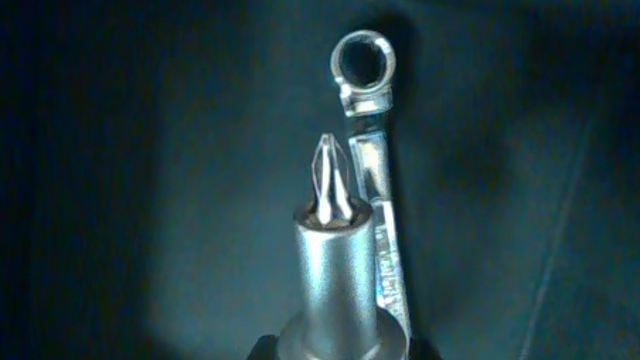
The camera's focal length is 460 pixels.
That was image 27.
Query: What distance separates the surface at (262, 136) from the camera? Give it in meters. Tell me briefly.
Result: Roughly 0.148 m.
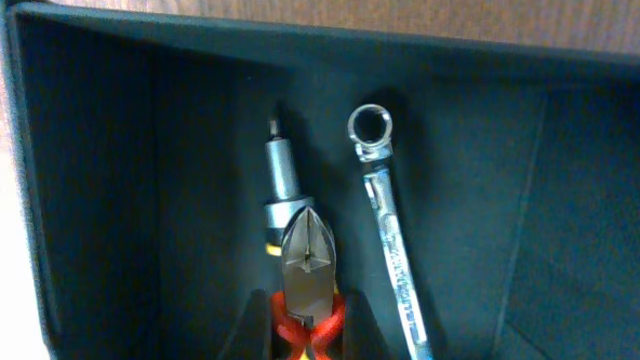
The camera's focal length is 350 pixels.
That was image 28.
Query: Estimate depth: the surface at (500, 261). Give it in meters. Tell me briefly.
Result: Around 0.182 m.
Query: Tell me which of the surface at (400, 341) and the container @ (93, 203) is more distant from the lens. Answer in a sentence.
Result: It's the surface at (400, 341).
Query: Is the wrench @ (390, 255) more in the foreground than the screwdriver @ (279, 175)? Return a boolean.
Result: false
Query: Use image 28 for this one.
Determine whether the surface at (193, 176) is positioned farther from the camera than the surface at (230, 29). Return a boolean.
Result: true
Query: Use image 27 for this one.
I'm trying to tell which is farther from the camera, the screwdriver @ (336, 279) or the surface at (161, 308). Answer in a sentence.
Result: That's the surface at (161, 308).
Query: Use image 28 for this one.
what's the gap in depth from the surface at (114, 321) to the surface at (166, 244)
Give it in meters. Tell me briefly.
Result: 0.043 m behind.
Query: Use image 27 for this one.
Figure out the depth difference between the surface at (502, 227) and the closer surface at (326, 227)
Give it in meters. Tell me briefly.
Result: Close to 0.093 m.
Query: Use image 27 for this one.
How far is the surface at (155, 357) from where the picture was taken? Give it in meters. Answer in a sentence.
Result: It's roughly 0.160 m from the lens.
